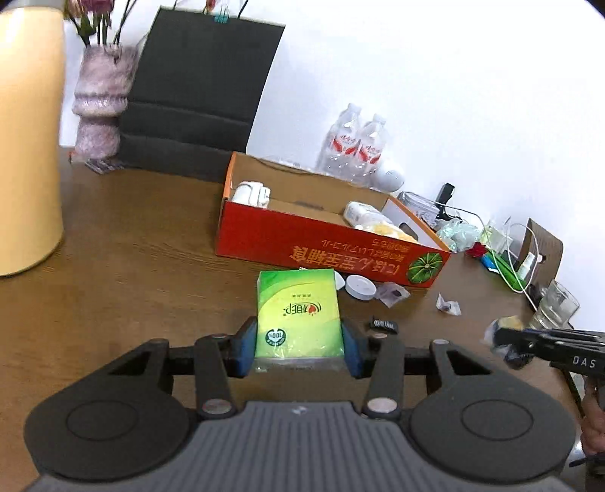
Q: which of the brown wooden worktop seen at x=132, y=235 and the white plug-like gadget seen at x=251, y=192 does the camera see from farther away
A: the white plug-like gadget
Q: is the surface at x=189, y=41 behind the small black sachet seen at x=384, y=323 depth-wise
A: yes
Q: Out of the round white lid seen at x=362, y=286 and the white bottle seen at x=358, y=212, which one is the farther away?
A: the white bottle
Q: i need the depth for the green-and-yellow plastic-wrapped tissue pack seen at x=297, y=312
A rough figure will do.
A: ~13 centimeters
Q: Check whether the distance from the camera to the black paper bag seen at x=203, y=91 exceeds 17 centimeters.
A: yes
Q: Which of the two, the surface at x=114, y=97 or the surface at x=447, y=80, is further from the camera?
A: the surface at x=447, y=80
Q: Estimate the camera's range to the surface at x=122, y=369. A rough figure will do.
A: ~7 centimeters
